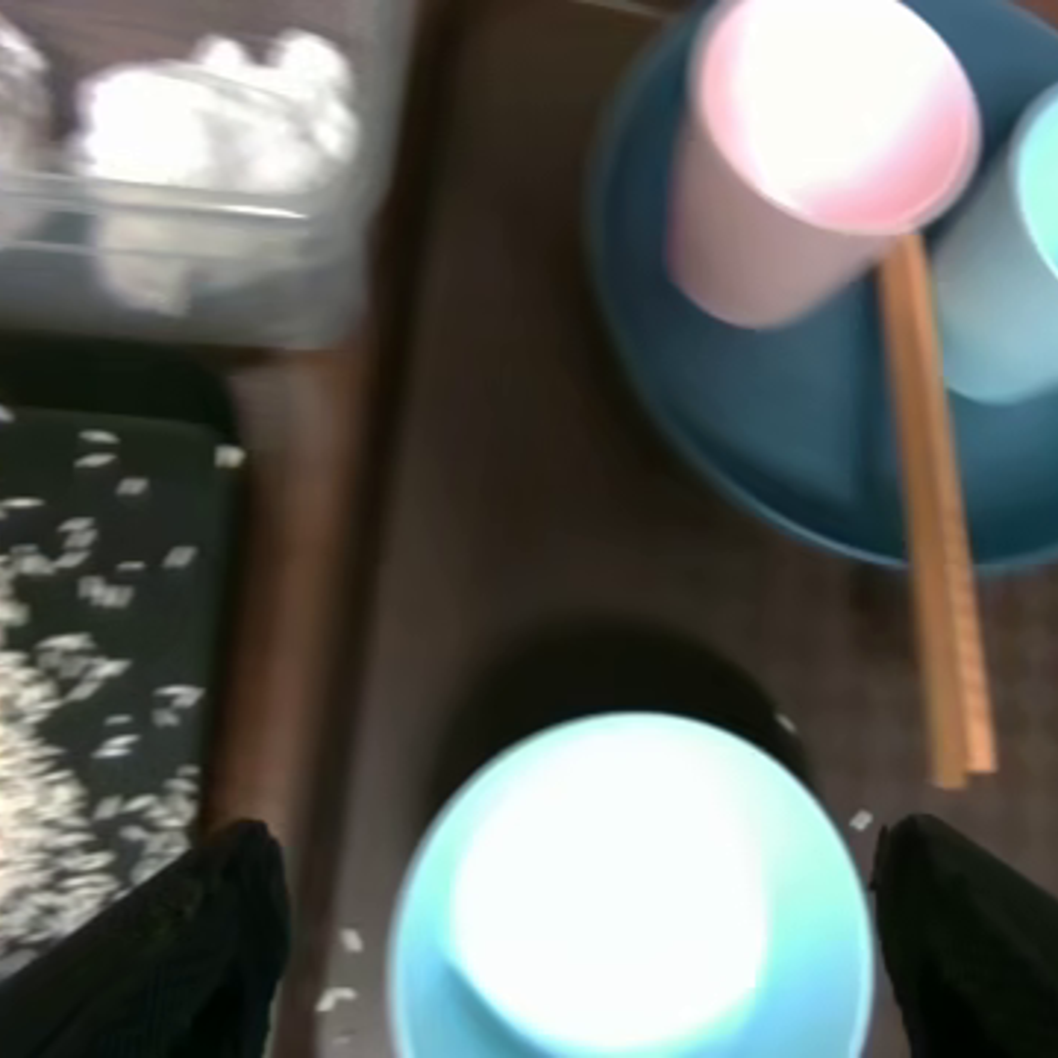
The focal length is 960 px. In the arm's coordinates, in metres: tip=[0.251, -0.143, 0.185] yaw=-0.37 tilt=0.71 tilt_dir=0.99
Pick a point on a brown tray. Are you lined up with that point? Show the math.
Brown tray: pixel (562, 542)
Going straight down, the gripper lands at: (464, 802)
Gap right in the image ≈ 0.031 m
Gap up in the image ≈ 0.077 m
Image right, in the arm's axes = (cos(yaw), sin(yaw)) = (cos(-0.37), sin(-0.37)) = (0.932, -0.362)
Image up, in the arm's axes = (-sin(yaw), cos(yaw)) = (0.362, 0.932)
Move = gap right * image right + gap up * image up = 0.031 * (0.932, -0.362) + 0.077 * (0.362, 0.932) = (0.057, 0.061) m
Goal = tip + move = (0.251, -0.143) + (0.057, 0.061) = (0.308, -0.082) m
Length of the move = sqrt(0.057^2 + 0.061^2) = 0.083 m
Lined up (within 0.02 m)? 0.083 >= 0.02, so no
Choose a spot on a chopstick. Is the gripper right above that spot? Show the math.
Chopstick: pixel (962, 745)
Going straight down, the gripper lands at: (464, 802)
Gap right in the image ≈ 0.120 m
Gap up in the image ≈ 0.015 m
Image right, in the arm's axes = (cos(yaw), sin(yaw)) = (cos(-0.37), sin(-0.37)) = (0.932, -0.362)
Image up, in the arm's axes = (-sin(yaw), cos(yaw)) = (0.362, 0.932)
Move = gap right * image right + gap up * image up = 0.120 * (0.932, -0.362) + 0.015 * (0.362, 0.932) = (0.117, -0.029) m
Goal = tip + move = (0.251, -0.143) + (0.117, -0.029) = (0.368, -0.172) m
Length of the move = sqrt(0.117^2 + (-0.029)^2) = 0.121 m
Lined up (within 0.02 m)? 0.121 >= 0.02, so no
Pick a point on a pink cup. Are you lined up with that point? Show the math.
Pink cup: pixel (833, 121)
Going straight down, the gripper lands at: (464, 802)
Gap right in the image ≈ 0.090 m
Gap up in the image ≈ 0.178 m
Image right, in the arm's axes = (cos(yaw), sin(yaw)) = (cos(-0.37), sin(-0.37)) = (0.932, -0.362)
Image up, in the arm's axes = (-sin(yaw), cos(yaw)) = (0.362, 0.932)
Move = gap right * image right + gap up * image up = 0.090 * (0.932, -0.362) + 0.178 * (0.362, 0.932) = (0.148, 0.133) m
Goal = tip + move = (0.251, -0.143) + (0.148, 0.133) = (0.399, -0.010) m
Length of the move = sqrt(0.148^2 + 0.133^2) = 0.199 m
Lined up (within 0.02 m)? 0.199 >= 0.02, so no
